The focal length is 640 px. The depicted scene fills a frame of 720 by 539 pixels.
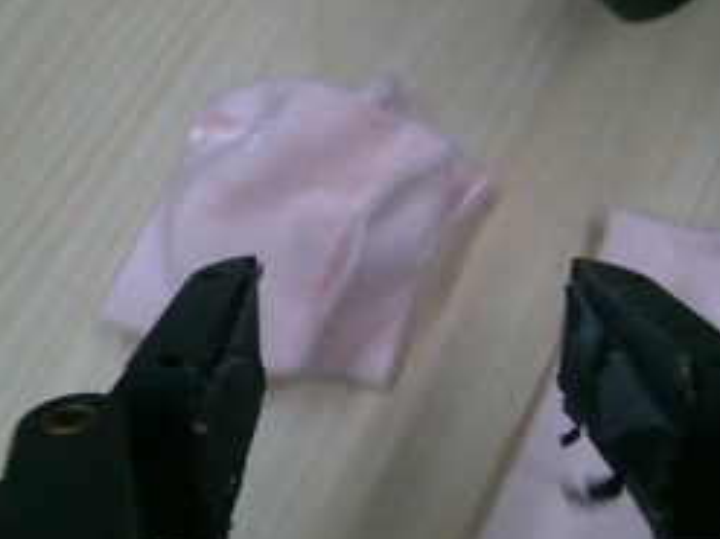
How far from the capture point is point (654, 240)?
165 millimetres

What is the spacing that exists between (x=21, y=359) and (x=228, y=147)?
3.22 inches

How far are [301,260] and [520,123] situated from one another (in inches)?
2.99

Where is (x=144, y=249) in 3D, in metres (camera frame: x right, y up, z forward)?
(-0.059, 0.006, 0.174)

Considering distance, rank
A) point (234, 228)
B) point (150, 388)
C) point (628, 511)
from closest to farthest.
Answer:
point (150, 388)
point (628, 511)
point (234, 228)

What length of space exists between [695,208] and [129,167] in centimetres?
16.3

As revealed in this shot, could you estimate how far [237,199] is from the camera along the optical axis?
169mm

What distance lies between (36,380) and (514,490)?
0.420ft

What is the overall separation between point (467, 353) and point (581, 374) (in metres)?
0.07

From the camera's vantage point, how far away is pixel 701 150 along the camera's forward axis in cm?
17.6

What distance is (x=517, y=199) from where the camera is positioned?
0.18 m

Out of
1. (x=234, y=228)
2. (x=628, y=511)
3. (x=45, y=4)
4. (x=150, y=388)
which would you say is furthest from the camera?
(x=45, y=4)

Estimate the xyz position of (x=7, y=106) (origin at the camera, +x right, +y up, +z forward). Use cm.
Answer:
(-11.4, 5.3, 20.4)

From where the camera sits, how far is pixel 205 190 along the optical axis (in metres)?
0.17

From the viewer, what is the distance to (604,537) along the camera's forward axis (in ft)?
0.47

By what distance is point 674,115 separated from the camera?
0.593ft

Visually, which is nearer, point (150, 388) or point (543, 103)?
point (150, 388)

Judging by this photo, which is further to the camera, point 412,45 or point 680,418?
point 412,45

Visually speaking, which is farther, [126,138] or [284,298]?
[126,138]

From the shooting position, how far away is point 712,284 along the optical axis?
16.1cm

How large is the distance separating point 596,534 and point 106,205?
0.16 m

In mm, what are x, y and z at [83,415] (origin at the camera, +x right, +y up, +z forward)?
(-30, -16, 69)

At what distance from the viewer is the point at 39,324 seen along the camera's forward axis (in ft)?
0.58
